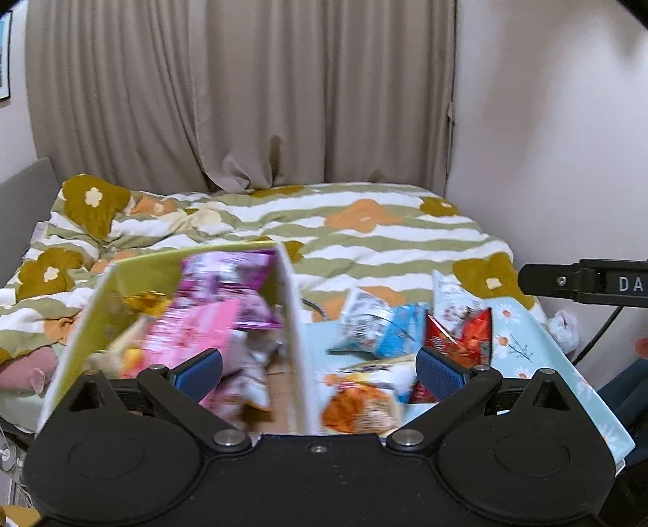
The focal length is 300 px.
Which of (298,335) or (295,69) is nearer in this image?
(298,335)

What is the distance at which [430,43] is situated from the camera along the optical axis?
104.5 centimetres

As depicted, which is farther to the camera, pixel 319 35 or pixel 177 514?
pixel 319 35

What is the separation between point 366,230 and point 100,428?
100.8cm

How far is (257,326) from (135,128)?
1.356 meters

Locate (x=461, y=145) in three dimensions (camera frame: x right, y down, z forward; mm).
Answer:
(708, -674, 1265)

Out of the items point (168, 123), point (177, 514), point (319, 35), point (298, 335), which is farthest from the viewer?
point (168, 123)

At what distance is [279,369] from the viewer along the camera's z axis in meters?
0.367

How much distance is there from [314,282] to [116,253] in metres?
0.753

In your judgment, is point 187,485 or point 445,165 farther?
point 445,165

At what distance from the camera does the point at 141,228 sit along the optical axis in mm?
957

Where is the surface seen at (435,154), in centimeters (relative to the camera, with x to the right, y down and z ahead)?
(60.8, -66.1, 138.7)

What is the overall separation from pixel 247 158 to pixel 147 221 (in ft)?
1.794

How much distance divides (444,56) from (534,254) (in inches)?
40.69

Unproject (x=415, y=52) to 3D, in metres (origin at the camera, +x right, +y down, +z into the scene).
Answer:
(0.458, -1.089, 1.072)

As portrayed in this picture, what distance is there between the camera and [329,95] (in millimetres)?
1228

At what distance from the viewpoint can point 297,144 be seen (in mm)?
1282

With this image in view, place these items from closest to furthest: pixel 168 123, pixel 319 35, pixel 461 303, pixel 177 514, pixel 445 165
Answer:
pixel 177 514
pixel 461 303
pixel 319 35
pixel 168 123
pixel 445 165

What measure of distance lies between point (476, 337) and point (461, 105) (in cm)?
137.3

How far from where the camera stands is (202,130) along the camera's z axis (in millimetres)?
1082

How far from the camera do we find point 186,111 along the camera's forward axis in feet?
3.542

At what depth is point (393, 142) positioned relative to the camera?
53.58 inches

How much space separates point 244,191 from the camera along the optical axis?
1.248 metres
